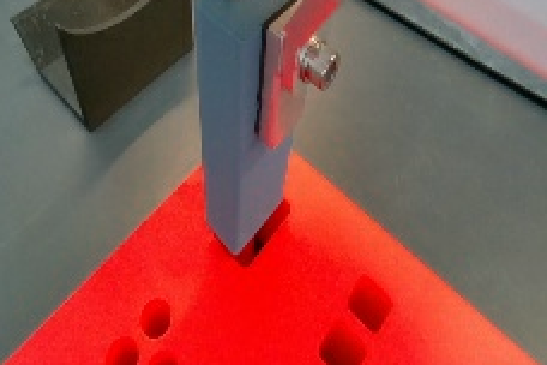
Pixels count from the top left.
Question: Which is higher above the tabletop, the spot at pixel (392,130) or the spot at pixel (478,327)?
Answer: The spot at pixel (478,327).

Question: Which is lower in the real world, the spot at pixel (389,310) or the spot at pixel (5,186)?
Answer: The spot at pixel (5,186).

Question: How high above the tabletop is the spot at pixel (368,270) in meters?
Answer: About 0.050 metres.

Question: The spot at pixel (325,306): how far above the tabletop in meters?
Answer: About 0.050 metres.

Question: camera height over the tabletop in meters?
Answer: About 0.224 metres.

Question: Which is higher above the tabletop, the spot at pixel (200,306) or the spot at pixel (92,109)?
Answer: The spot at pixel (200,306).

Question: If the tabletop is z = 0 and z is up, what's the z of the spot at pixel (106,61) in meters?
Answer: About 0.039 metres.

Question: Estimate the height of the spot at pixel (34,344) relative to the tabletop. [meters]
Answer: About 0.050 metres.

